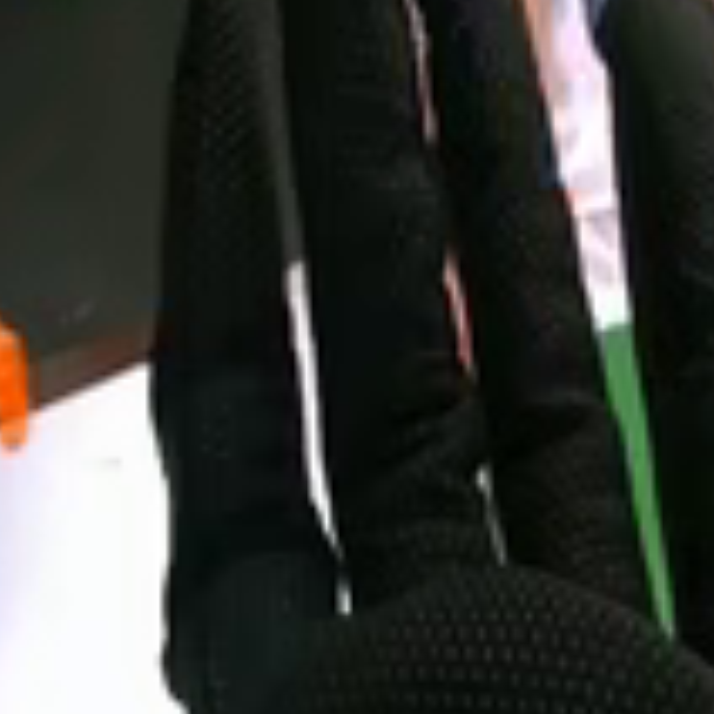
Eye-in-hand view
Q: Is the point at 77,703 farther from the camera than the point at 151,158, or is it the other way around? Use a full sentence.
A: Between the point at 77,703 and the point at 151,158, the one lying at greater depth is the point at 151,158.
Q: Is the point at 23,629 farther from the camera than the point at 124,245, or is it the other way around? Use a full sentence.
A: Between the point at 23,629 and the point at 124,245, the one lying at greater depth is the point at 124,245.
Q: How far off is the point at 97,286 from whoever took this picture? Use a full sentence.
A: The estimated depth of the point at 97,286 from the camera is 23.8 cm.
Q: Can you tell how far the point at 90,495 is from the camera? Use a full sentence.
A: The range from the camera to the point at 90,495 is 23.0 cm.
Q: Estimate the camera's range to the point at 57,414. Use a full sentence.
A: Seen from the camera, the point at 57,414 lies at a depth of 22.1 cm.
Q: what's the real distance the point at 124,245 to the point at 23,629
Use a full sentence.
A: The distance of the point at 124,245 from the point at 23,629 is about 7.3 cm.
